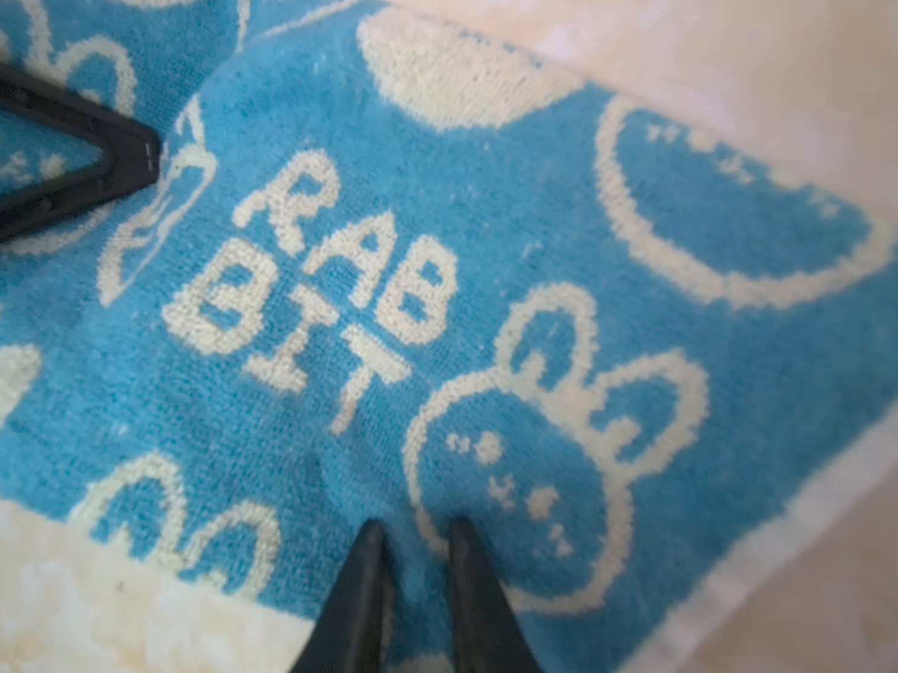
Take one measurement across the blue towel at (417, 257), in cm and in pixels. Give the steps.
Real size: about 13.6 cm
Edge pixels: (278, 608), (502, 44)
Size in the image = sqrt((502 - 278)^2 + (608 - 44)^2) = 607 px
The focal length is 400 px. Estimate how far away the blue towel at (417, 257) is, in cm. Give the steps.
Depth = focal length * real size / size in the image = 400 * 13.6 / 607 = 9.0 cm
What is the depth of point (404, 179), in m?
0.100
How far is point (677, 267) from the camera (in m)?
0.085
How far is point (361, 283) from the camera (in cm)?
9.8
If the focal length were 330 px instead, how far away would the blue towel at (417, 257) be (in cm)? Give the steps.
Depth = focal length * real size / size in the image = 330 * 13.6 / 607 = 7.4 cm
